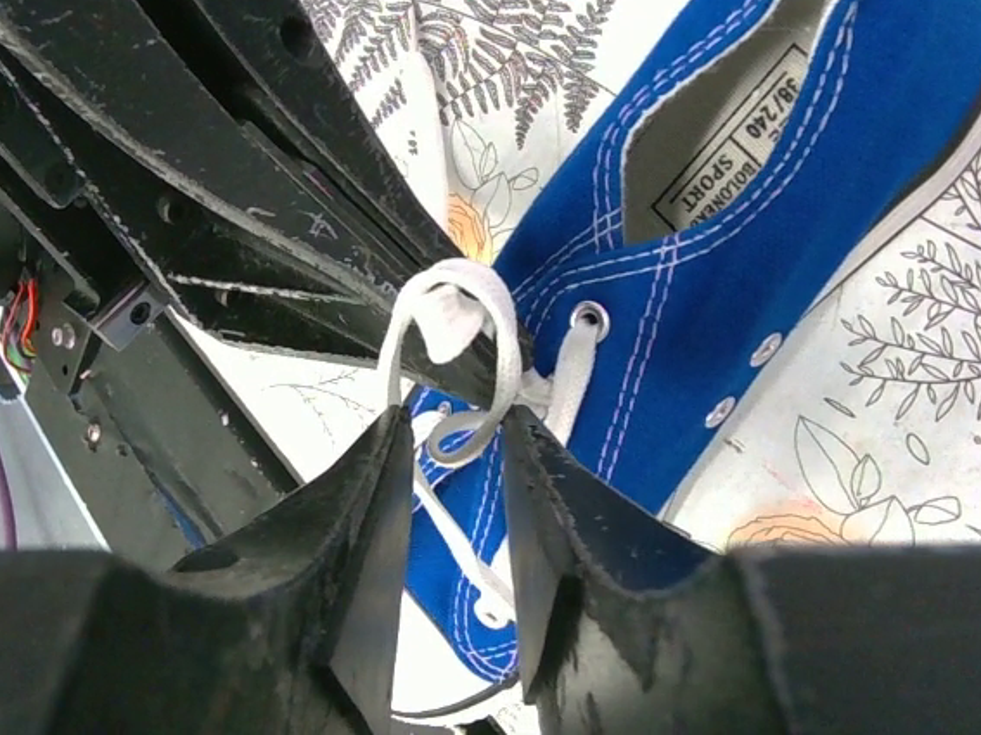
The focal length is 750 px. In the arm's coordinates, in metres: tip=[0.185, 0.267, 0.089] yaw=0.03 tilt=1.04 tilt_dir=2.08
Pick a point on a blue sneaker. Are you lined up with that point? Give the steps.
Blue sneaker: at (801, 113)
Spot straight below the gripper: (638, 390)
Gap right in the image ≈ 0.061 m
Gap up in the image ≈ 0.054 m
Image right, in the arm's axes = (cos(yaw), sin(yaw)) = (cos(0.03), sin(0.03)) = (1.000, 0.030)
Image up, in the arm's axes = (-sin(yaw), cos(yaw)) = (-0.030, 1.000)
Move = gap right * image right + gap up * image up = 0.061 * (1.000, 0.030) + 0.054 * (-0.030, 1.000) = (0.059, 0.056) m
Goal = tip + move = (0.185, 0.267) + (0.059, 0.056) = (0.244, 0.323) m
Distance to move = sqrt(0.059^2 + 0.056^2) = 0.081 m
Lined up (within 0.02 m)? 0.081 >= 0.02, so no
